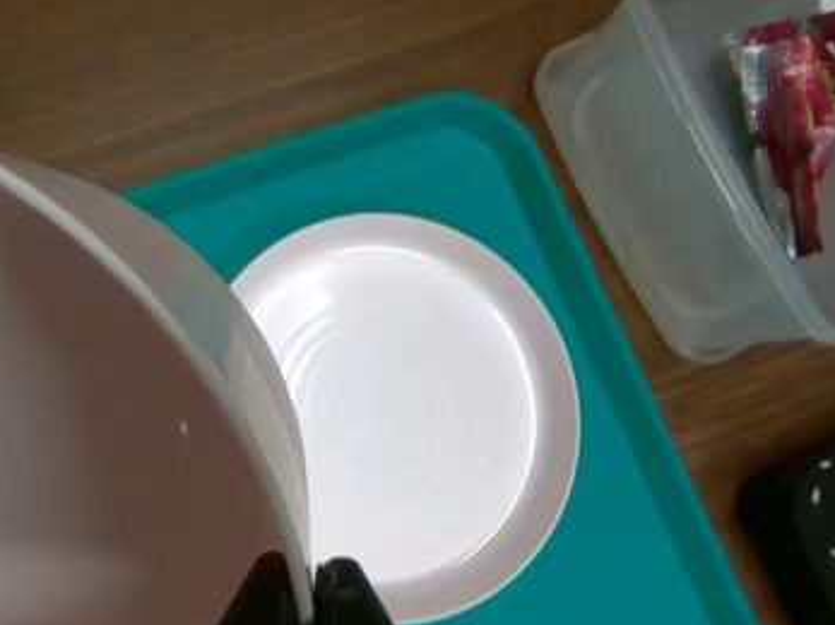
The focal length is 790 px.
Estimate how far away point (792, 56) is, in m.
0.427
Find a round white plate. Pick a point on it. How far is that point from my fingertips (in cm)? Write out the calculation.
Where the fingertips would meet: at (300, 591), depth ≈ 9.5 cm
Round white plate: at (405, 323), depth ≈ 38.0 cm
Forward = object depth - fingertip depth = 38.0 - 9.5 = 28.5 cm
Right of the fingertips ≈ 4.8 cm
Down from the fingertips ≈ -3.0 cm
Distance = √(forward² + right² + down²) = √(28.5² + 4.8² + (-3.0)²) = 29.1 cm
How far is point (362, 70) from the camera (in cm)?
41.4
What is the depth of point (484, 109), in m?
0.403
